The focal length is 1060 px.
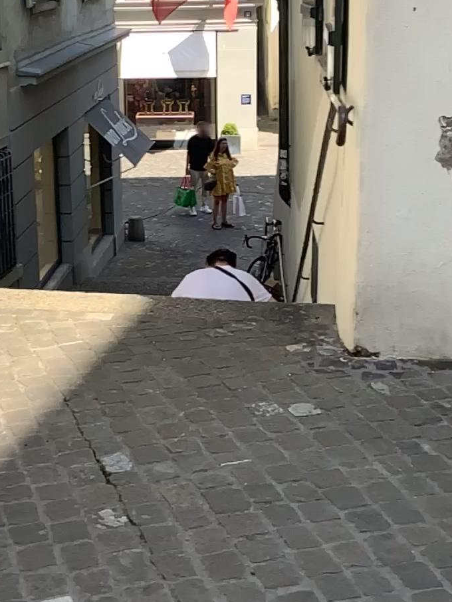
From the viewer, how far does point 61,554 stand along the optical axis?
2529mm

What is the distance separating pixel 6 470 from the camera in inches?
115

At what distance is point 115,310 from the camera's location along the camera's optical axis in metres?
4.40

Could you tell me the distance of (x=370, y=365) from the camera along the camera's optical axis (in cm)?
377

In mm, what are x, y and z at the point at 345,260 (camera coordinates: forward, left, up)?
(3741, -414, 142)

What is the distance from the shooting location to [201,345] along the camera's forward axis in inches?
157

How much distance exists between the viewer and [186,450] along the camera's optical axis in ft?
10.1

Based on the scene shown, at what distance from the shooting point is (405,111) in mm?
3535

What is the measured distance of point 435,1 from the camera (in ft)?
11.2

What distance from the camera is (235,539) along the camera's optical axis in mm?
2633

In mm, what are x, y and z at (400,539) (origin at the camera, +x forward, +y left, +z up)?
(2673, -417, -572)

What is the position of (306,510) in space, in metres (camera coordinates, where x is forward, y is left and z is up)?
(2.79, -0.20, -0.53)
